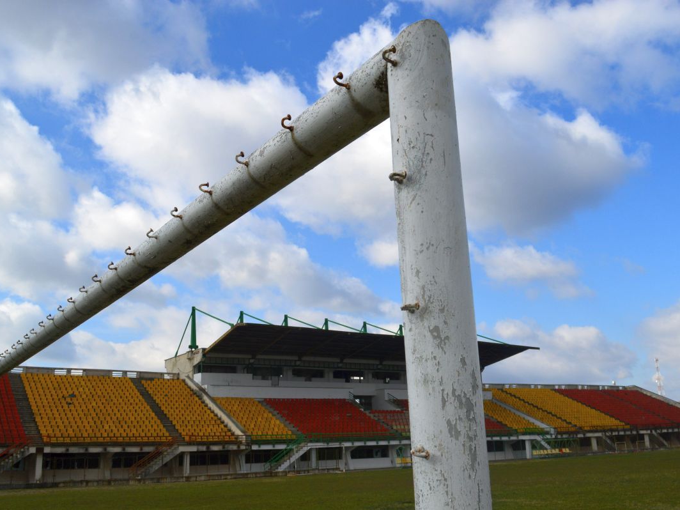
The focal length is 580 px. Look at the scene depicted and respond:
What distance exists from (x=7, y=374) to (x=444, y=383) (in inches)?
1451

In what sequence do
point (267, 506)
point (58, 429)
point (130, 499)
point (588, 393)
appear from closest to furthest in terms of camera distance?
1. point (267, 506)
2. point (130, 499)
3. point (58, 429)
4. point (588, 393)

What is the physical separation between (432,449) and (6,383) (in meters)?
35.9

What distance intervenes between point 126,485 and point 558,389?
43148mm

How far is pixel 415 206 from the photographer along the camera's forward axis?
6.31 feet

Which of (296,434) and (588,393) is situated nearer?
(296,434)

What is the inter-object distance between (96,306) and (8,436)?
27039 mm

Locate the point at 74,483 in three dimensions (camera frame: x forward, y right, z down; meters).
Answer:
(25.39, -11.47, 9.87)

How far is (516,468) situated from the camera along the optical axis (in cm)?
2769

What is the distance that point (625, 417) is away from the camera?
4990 cm

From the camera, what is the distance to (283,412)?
36868 millimetres

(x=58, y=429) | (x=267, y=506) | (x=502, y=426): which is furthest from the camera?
(x=502, y=426)

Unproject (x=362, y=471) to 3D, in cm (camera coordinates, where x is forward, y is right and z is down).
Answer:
(3163, 120, 1176)

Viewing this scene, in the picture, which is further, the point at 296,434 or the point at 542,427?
the point at 542,427

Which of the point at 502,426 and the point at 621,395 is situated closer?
the point at 502,426

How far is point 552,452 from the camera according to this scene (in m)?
42.2

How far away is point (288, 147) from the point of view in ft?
8.15

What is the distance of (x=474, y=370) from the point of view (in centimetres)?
182

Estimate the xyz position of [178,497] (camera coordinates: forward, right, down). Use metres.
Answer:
(18.20, -5.01, 7.53)

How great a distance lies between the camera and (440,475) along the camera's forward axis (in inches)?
68.7

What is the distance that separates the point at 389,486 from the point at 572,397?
39248 millimetres

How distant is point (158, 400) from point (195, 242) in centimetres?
3372

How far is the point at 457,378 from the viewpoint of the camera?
1780 mm
